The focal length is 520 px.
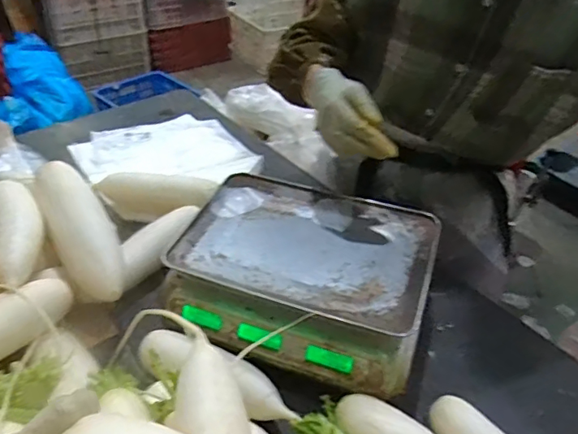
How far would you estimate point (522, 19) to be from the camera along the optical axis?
0.752 m

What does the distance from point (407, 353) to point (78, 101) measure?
175.5cm

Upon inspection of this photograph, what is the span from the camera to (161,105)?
1318 mm

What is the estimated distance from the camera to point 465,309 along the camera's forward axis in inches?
31.21

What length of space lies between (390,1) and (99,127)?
781 millimetres

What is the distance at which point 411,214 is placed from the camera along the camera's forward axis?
2.490 ft

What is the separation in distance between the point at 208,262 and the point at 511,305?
1.604 meters

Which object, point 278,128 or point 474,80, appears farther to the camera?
point 278,128

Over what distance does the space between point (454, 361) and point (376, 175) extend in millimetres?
370

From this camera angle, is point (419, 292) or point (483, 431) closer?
point (483, 431)

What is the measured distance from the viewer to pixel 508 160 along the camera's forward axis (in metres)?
0.915

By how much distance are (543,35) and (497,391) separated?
19.93 inches

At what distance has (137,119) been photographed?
130.9cm

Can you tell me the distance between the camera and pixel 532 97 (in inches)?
32.21

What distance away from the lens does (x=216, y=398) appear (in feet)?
1.462

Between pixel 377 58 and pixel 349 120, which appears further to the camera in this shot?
pixel 377 58

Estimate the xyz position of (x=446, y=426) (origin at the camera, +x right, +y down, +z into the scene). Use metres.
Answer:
(0.175, 0.233, 0.590)

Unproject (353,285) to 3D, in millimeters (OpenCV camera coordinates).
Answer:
(81, 87, 662)

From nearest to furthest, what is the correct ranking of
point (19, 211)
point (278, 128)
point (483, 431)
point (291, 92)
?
point (483, 431) < point (19, 211) < point (291, 92) < point (278, 128)

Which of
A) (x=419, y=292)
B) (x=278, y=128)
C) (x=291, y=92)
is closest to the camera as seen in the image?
(x=419, y=292)

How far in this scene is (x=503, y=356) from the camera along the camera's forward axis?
729 mm

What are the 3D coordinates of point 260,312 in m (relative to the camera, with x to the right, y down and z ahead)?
(-0.037, 0.123, 0.665)

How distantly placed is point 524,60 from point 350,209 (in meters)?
0.314
